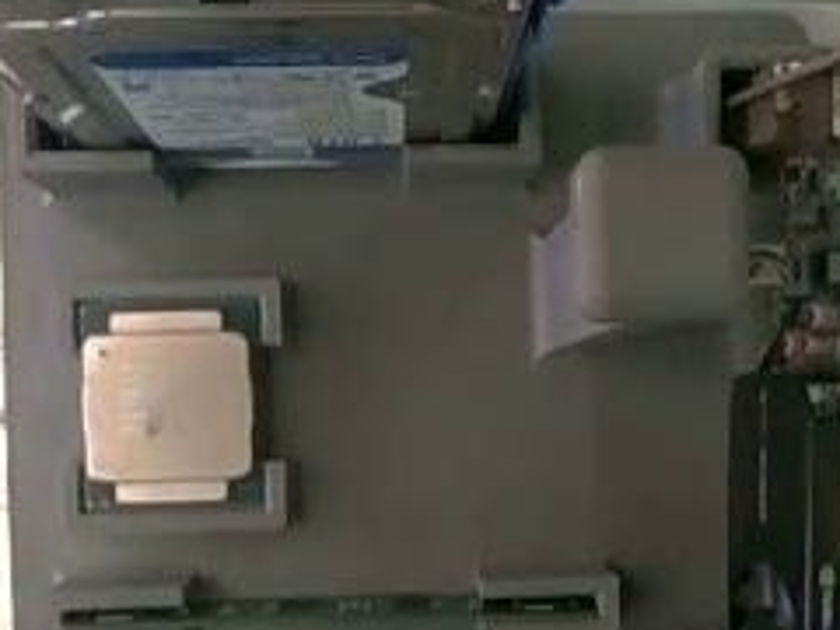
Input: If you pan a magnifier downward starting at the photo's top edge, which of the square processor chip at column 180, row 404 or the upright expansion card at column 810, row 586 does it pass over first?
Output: the square processor chip
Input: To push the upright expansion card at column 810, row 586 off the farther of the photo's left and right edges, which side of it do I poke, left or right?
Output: right
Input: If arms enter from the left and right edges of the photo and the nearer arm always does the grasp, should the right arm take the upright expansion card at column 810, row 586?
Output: yes
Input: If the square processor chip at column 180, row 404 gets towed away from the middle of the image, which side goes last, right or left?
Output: right
